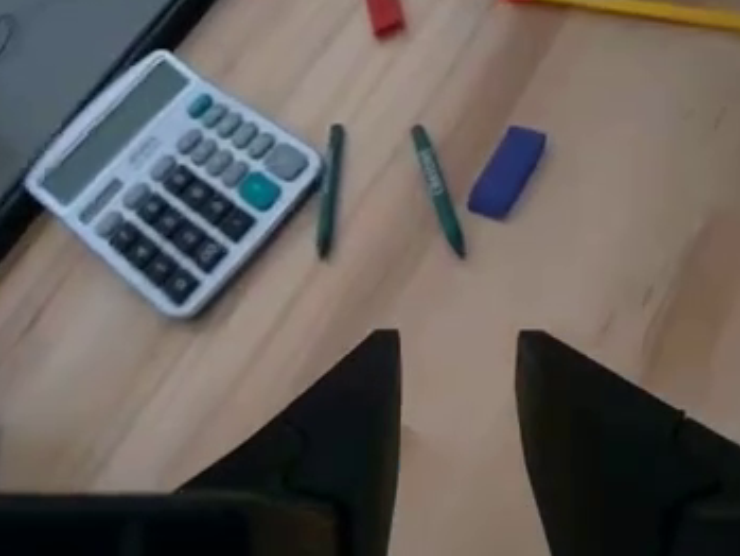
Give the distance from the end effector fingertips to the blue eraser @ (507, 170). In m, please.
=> I estimate 0.235 metres.
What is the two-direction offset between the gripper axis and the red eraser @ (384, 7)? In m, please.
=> It's 0.025 metres to the left and 0.052 metres up.
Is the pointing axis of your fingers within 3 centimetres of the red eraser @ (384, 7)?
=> nope
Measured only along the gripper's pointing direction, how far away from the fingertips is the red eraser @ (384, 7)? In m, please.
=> Something like 0.363 metres.
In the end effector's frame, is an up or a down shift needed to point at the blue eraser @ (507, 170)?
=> The gripper should go down.
